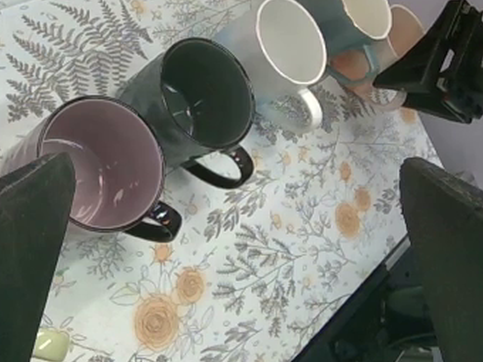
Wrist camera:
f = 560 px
The distance between the lens and the blue mug is 22.3 inches.
The distance between the lens and the handle @ (164, 229) is 15.5 inches.
In the left-right direction, the blue mug is displaced from the claw by 4.2 inches to the right.
